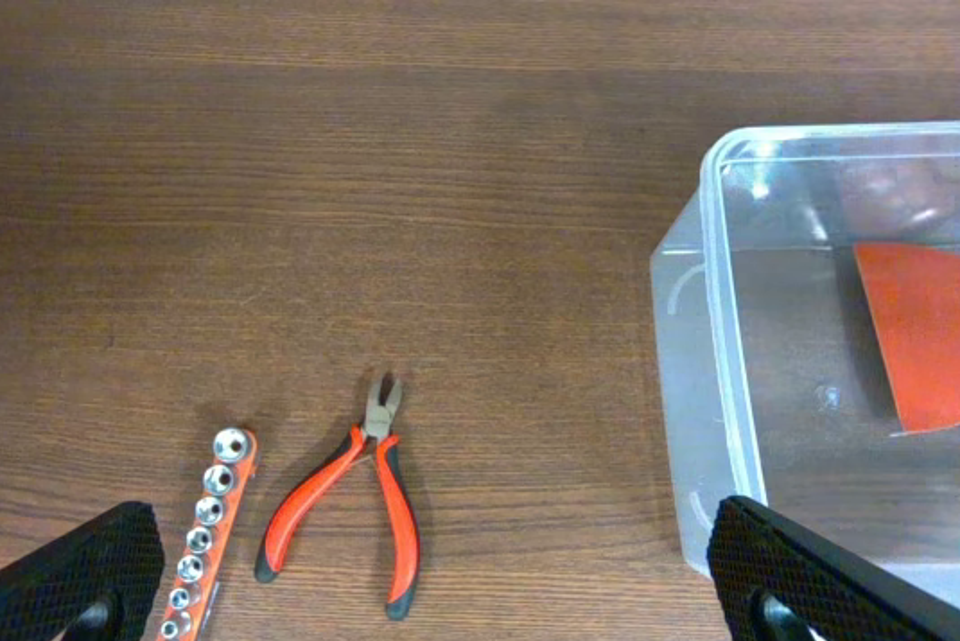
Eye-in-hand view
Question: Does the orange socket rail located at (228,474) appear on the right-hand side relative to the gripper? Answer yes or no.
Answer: no

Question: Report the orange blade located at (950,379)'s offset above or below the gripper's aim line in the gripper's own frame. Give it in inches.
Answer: down: 3.0 in

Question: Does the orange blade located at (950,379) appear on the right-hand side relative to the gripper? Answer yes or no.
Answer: yes

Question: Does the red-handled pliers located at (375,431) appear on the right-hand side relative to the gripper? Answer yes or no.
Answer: no

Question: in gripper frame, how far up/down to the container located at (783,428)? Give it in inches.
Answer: down: 4.0 in

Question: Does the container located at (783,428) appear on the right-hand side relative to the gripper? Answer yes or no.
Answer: yes

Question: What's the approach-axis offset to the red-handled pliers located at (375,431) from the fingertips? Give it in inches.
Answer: 6.3 in

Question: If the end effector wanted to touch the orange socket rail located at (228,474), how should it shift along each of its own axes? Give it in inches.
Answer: left: 3.8 in, down: 4.3 in and forward: 5.6 in

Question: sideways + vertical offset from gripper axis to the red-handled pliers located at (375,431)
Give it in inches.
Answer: left: 1.2 in and down: 3.9 in

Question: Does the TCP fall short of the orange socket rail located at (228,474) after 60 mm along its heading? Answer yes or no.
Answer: yes

